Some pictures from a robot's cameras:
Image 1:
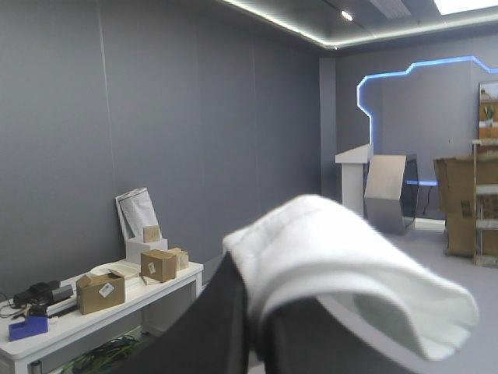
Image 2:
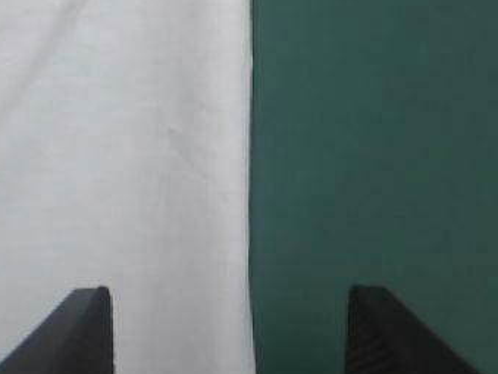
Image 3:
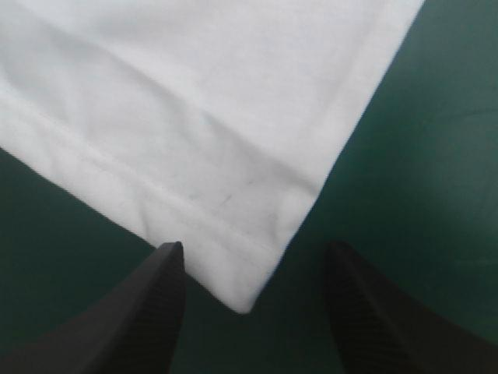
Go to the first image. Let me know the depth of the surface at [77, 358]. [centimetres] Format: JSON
{"answer_cm": 247}
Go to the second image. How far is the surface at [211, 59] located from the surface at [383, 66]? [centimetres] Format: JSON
{"answer_cm": 6}
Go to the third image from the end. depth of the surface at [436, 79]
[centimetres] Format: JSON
{"answer_cm": 523}
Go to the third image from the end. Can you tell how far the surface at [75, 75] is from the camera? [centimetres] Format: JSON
{"answer_cm": 259}
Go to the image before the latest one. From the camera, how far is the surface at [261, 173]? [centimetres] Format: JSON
{"answer_cm": 22}
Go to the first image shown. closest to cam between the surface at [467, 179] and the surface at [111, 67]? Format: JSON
{"answer": "surface at [111, 67]"}
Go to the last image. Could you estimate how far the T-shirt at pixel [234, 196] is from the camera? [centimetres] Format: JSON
{"answer_cm": 13}
